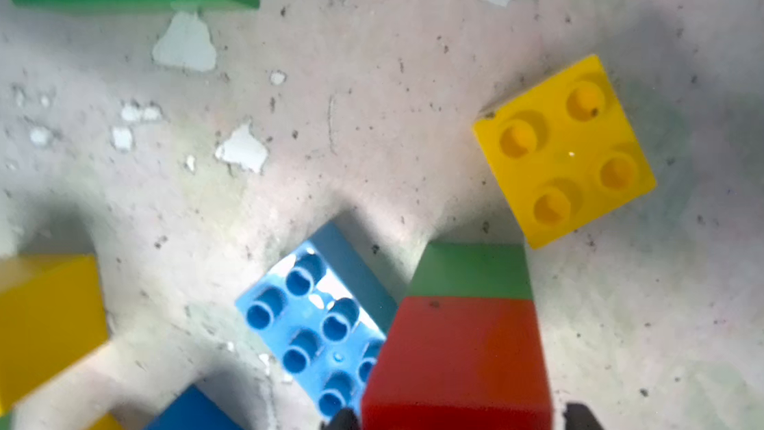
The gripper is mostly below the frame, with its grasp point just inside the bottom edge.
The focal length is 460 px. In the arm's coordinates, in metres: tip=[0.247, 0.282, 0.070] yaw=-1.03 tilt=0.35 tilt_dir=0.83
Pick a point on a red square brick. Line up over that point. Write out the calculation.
Red square brick: pixel (456, 348)
Going straight down, the gripper lands at: (454, 426)
Gap right in the picture ≈ 0.000 m
Gap up in the picture ≈ 0.017 m
Picture right, in the arm's axes = (cos(yaw), sin(yaw)) = (cos(-1.03), sin(-1.03)) = (0.515, -0.857)
Picture up, in the arm's axes = (-sin(yaw), cos(yaw)) = (0.857, 0.515)
Move = gap right · picture right + gap up · picture up = 0.000 · (0.515, -0.857) + 0.017 · (0.857, 0.515) = (0.015, 0.009) m
Goal = tip + move = (0.247, 0.282) + (0.015, 0.009) = (0.262, 0.291) m
Length of the move = √(0.015² + 0.009²) = 0.017 m
Already lined up (within 0.02 m)? 0.017 < 0.02, so yes
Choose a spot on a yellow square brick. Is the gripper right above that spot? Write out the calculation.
Yellow square brick: pixel (563, 150)
Going straight down, the gripper lands at: (454, 426)
Gap right in the picture ≈ 0.022 m
Gap up in the picture ≈ 0.052 m
Picture right, in the arm's axes = (cos(yaw), sin(yaw)) = (cos(-1.03), sin(-1.03)) = (0.515, -0.857)
Picture up, in the arm's axes = (-sin(yaw), cos(yaw)) = (0.857, 0.515)
Move = gap right · picture right + gap up · picture up = 0.022 · (0.515, -0.857) + 0.052 · (0.857, 0.515) = (0.056, 0.008) m
Goal = tip + move = (0.247, 0.282) + (0.056, 0.008) = (0.303, 0.290) m
Length of the move = √(0.056² + 0.008²) = 0.057 m
Lined up (within 0.02 m)? 0.057 ≥ 0.02, so no
